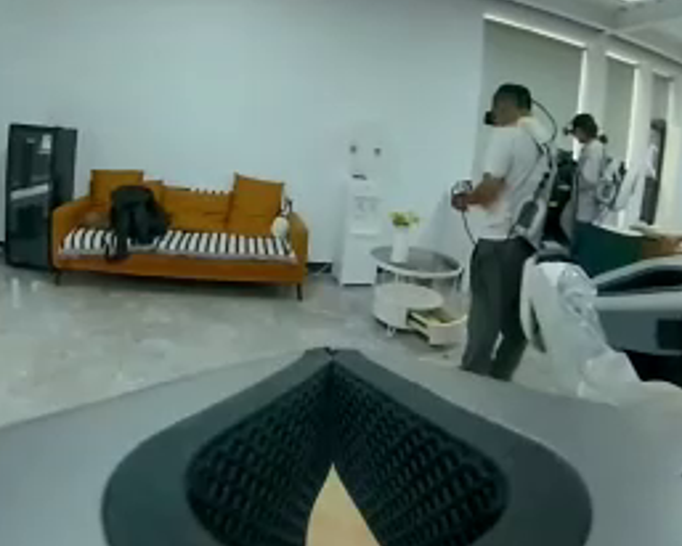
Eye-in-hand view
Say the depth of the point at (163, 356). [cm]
About 202.1 centimeters.
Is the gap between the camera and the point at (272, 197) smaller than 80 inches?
nope
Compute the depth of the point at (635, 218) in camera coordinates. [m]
Roughly 4.849 meters.
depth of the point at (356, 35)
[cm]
Somewhere near 296.5 centimeters.
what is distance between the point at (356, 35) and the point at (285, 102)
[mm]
Looks like 859 millimeters.
